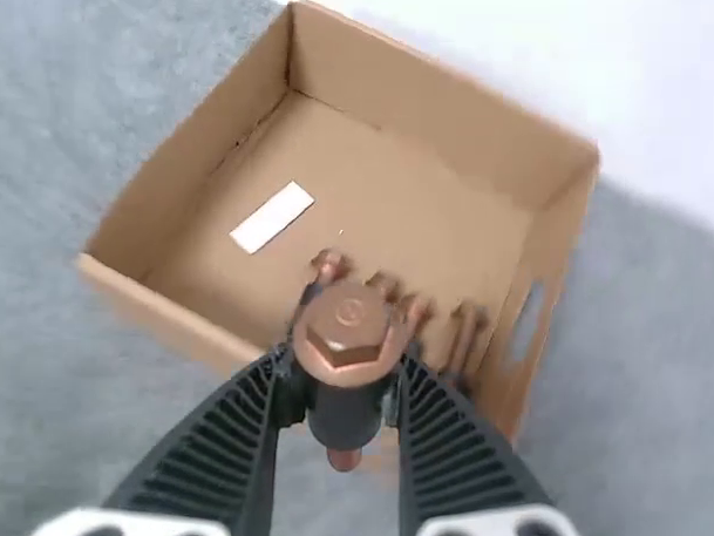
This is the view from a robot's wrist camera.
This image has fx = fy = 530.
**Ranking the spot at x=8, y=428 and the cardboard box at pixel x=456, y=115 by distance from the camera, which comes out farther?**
It would be the cardboard box at pixel x=456, y=115.

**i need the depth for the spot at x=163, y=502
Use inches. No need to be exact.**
About 3 in from the camera.

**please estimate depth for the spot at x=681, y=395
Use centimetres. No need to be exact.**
Somewhere near 32 cm.

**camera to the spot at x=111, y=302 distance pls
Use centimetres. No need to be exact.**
25 cm, roughly.

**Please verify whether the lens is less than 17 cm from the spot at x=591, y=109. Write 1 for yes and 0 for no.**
0

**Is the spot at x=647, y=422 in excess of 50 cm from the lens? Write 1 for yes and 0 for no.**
0

